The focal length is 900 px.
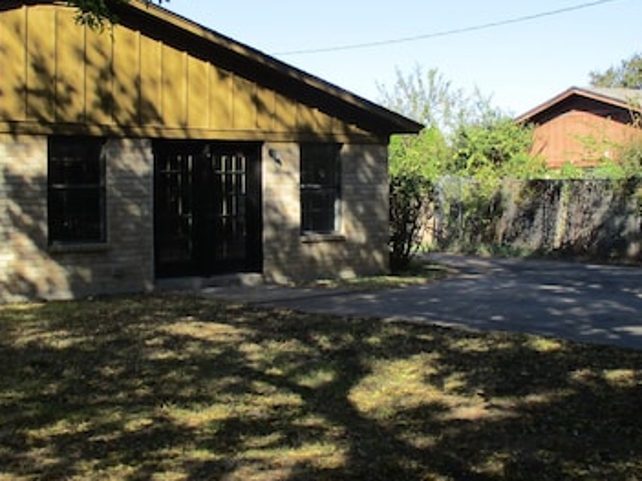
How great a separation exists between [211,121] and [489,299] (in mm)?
5530

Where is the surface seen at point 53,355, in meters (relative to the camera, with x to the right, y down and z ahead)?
(-2.69, 1.16, 9.11)

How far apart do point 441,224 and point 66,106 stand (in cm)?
1618

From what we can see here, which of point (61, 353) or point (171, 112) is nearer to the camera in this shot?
point (61, 353)

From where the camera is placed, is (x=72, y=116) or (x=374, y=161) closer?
(x=72, y=116)

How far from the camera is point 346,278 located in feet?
56.1

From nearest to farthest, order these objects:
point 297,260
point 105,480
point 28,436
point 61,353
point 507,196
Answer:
point 105,480
point 28,436
point 61,353
point 297,260
point 507,196

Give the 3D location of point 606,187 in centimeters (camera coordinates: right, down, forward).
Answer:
(741, -138, 2320)

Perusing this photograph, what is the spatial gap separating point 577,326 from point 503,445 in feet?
18.3

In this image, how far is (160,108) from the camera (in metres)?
14.7

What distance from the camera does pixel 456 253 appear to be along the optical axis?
26.3 metres

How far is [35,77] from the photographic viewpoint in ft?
44.2

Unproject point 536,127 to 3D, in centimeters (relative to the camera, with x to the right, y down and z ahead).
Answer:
(904, -475, 3738)

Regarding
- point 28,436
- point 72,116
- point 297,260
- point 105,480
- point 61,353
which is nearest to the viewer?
point 105,480

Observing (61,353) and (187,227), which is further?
(187,227)

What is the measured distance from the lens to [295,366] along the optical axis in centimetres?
847

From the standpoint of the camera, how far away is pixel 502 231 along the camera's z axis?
26.1 m

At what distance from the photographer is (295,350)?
30.7 feet

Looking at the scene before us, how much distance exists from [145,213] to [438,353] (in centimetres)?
712

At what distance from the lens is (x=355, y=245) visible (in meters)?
17.3

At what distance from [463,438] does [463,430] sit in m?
0.19

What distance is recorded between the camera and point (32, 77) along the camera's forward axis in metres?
13.4

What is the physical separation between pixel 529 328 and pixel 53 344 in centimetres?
550
